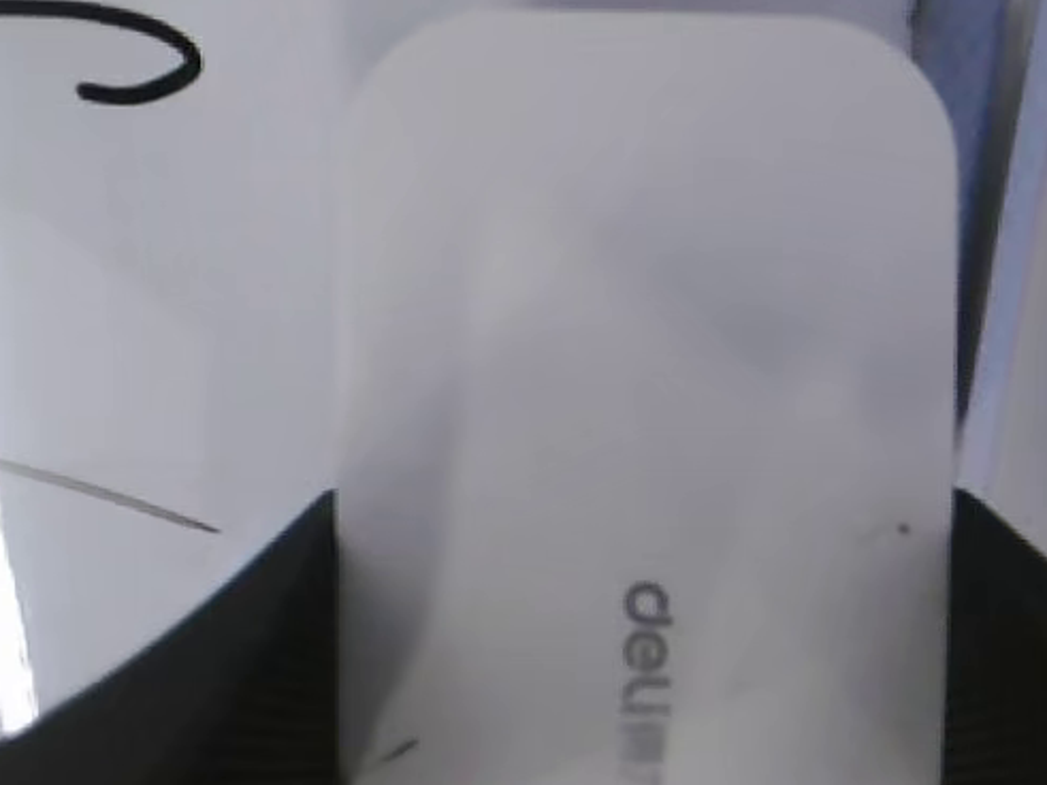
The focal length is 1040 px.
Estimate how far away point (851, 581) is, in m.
0.105
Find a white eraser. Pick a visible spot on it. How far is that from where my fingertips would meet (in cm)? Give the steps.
Where the fingertips would meet: at (641, 556), depth ≈ 12.1 cm
White eraser: at (647, 399), depth ≈ 10.4 cm
Ahead = object depth − fingertip depth = 10.4 − 12.1 = -1.7 cm
Right of the fingertips ≈ 0.1 cm
Down from the fingertips ≈ -1.9 cm
Straight-line distance = √(ahead² + right² + down²) = √((-1.7)² + 0.1² + (-1.9)²) = 2.6 cm
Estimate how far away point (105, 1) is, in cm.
12.5
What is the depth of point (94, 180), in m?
0.133
